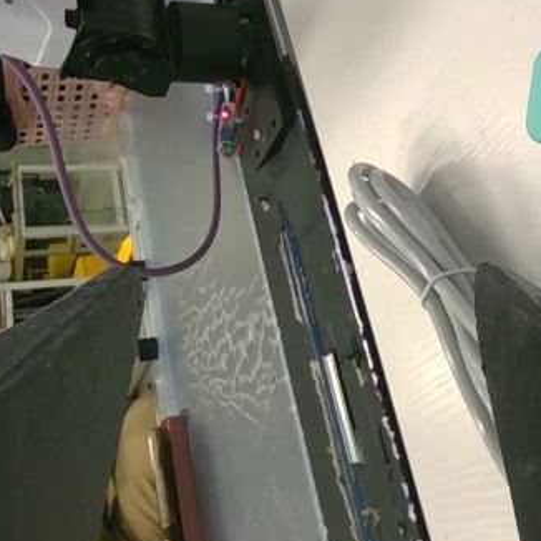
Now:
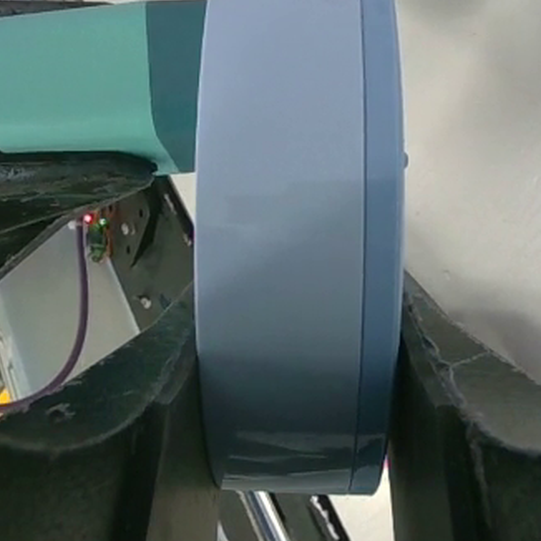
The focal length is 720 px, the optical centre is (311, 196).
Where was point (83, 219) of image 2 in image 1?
[221, 114]
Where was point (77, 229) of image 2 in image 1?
[214, 122]
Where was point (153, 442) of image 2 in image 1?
on the gripper
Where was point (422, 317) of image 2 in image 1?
on the gripper
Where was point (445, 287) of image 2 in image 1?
out of view
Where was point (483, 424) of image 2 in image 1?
on the gripper
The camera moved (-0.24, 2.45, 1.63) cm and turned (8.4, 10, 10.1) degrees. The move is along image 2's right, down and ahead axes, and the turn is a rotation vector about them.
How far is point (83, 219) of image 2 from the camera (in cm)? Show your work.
Match in image 1: (221, 114)
Lens distortion: small
Without the rotation = (221, 114) rotated by (-8.4, -10, -10.1) degrees = (86, 248)
Disparity in y = 248 - 219 = 29 px
Pixels from centre = 248 - 196 = 52 px
Depth = (focal length * move down - pixels from centre * move ahead) / disparity = (720 * 2.45 - 52 * 1.63) / 29 = (1764 - 84.76) / 29 = 1679.24 / 29 = 57.9 cm
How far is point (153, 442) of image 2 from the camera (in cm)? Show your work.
Match in image 1: it moves with the camera, so can't triangulate
Depth by eye ≈ 7.5 cm
